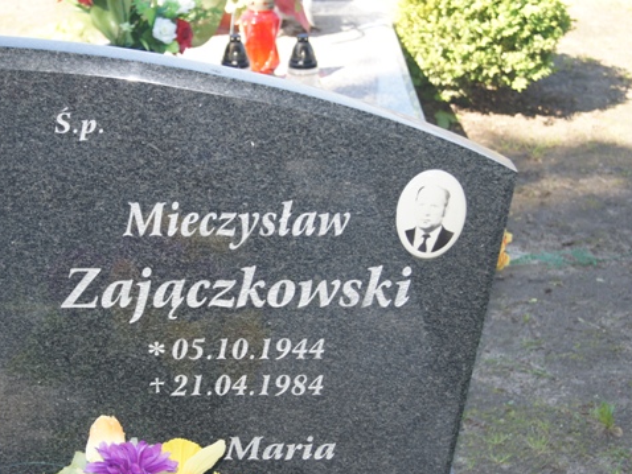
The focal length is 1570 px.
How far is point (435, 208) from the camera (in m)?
2.065
